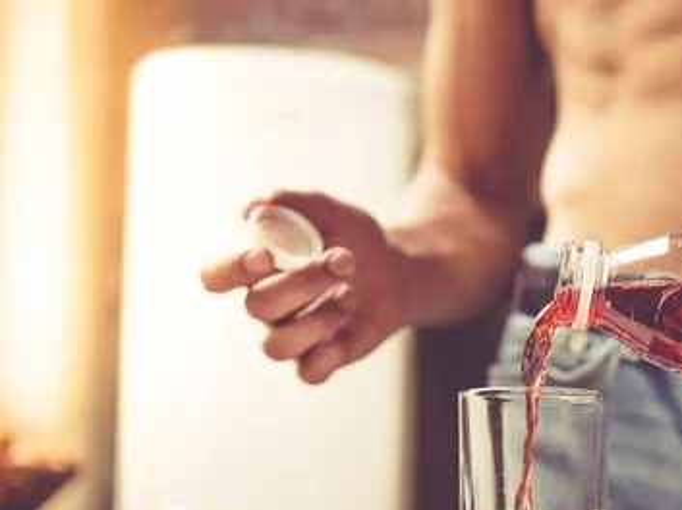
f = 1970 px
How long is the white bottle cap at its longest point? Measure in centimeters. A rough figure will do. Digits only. 4
